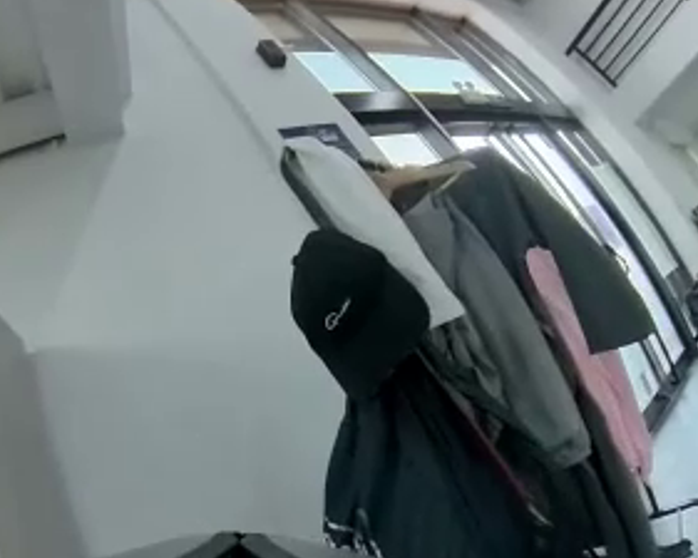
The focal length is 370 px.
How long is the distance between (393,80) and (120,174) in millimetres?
2265

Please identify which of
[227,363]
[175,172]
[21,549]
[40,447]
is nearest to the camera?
[21,549]

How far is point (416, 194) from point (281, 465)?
2.445 feet

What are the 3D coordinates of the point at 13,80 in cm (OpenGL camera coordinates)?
(-123.9, 88.7, -107.7)

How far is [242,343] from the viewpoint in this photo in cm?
105.8

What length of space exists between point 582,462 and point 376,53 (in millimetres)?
3685

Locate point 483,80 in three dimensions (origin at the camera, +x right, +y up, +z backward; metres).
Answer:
(1.481, 2.109, -4.017)

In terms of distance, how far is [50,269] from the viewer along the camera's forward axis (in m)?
0.943

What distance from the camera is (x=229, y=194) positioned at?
4.424ft

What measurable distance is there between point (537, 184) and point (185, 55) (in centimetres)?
186.0

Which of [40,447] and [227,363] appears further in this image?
[227,363]

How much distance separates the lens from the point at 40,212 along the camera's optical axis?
3.386 ft

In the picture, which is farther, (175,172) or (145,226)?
(175,172)

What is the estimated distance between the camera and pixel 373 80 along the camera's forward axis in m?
2.945

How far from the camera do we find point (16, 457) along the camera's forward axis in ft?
1.542

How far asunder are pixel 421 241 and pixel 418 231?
2.3cm

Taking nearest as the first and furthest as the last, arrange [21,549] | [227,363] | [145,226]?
[21,549]
[227,363]
[145,226]

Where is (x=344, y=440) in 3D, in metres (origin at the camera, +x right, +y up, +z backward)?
(0.001, -0.223, -0.501)

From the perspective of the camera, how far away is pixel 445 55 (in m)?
4.100

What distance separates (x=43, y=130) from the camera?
1159 millimetres

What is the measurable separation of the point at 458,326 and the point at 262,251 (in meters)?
0.755

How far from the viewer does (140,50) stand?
1.725m
